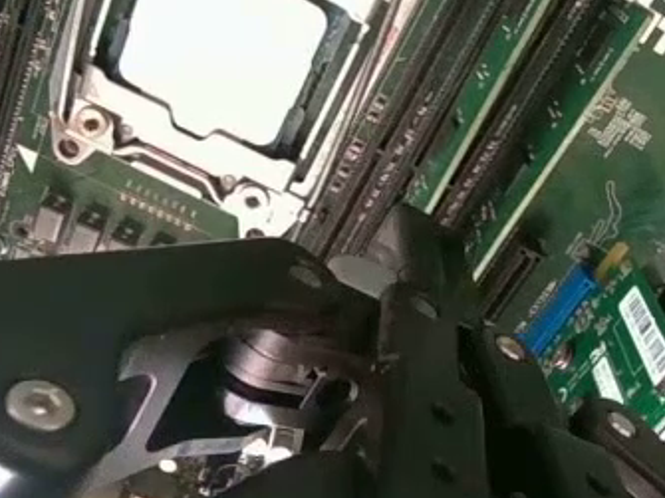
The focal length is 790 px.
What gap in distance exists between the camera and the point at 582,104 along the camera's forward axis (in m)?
0.170

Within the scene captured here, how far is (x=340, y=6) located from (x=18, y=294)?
0.126 meters

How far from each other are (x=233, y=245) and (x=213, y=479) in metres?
0.165

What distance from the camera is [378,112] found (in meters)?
0.206

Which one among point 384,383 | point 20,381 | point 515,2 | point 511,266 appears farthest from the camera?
point 511,266

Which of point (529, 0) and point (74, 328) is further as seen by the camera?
point (529, 0)

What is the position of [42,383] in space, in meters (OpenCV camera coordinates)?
(-0.028, 0.013, 0.077)

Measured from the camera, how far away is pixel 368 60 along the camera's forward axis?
198mm

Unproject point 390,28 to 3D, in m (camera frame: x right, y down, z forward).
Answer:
(0.014, -0.053, 0.194)

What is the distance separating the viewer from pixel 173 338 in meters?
0.097

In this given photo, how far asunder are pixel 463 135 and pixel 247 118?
0.055 meters

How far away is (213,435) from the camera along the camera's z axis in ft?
0.353

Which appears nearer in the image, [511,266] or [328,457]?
[328,457]

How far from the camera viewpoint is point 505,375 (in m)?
0.121

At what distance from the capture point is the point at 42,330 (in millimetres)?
84

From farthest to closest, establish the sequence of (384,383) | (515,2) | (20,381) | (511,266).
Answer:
(511,266) > (515,2) > (384,383) > (20,381)

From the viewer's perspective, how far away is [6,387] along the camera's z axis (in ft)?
0.246

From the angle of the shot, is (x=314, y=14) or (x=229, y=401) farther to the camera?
(x=314, y=14)

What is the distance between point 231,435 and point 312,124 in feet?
0.370

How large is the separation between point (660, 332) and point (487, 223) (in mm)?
50

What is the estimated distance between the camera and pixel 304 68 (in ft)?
0.645

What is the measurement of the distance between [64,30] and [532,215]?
0.131 metres

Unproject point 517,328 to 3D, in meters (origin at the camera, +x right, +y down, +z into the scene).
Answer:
(0.055, 0.024, 0.231)
